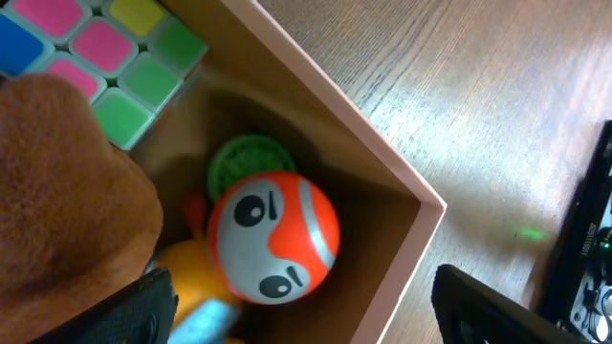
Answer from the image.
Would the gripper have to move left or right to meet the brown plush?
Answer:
left
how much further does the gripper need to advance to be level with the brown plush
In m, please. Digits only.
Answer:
0.013
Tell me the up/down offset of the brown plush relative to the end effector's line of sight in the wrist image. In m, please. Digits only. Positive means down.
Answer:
-0.018
